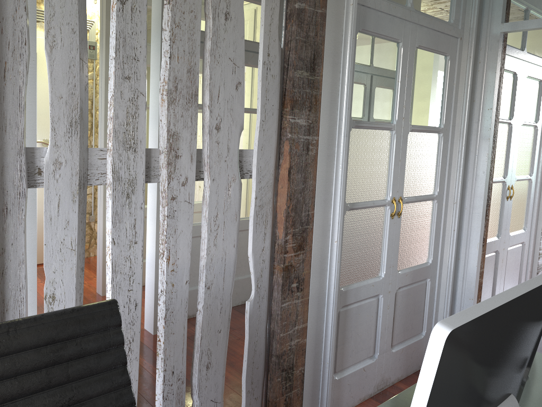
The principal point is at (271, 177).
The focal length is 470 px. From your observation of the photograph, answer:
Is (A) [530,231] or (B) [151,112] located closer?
(B) [151,112]

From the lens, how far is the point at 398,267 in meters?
2.72

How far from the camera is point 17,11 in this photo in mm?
1271

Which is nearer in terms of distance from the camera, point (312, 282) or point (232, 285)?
point (232, 285)

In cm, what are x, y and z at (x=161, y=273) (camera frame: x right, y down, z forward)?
(-39, 34, 167)

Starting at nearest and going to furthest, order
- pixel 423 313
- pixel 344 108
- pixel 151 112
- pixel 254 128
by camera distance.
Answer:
pixel 344 108, pixel 423 313, pixel 151 112, pixel 254 128

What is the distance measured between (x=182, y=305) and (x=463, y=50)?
2267 millimetres

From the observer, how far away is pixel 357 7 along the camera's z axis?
2.09 m

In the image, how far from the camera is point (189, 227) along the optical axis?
172cm

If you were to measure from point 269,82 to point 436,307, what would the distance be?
1987mm

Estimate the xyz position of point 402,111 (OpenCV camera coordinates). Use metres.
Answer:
(0.71, -0.36, 2.54)

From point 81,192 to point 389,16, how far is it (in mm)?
1734

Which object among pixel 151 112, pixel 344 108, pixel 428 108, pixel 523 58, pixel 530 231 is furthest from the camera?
pixel 530 231

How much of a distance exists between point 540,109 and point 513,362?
3.62 metres

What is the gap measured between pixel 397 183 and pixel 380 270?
494 mm

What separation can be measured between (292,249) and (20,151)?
114 cm

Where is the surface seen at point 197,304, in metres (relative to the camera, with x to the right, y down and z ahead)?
(-0.28, 0.49, 1.80)

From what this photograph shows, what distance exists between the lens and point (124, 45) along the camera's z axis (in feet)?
4.86

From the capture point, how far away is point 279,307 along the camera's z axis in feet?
6.64

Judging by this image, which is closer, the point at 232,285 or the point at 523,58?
the point at 232,285

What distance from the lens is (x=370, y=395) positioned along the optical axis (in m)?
2.64

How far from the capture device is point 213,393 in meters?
1.88

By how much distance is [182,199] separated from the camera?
168 centimetres
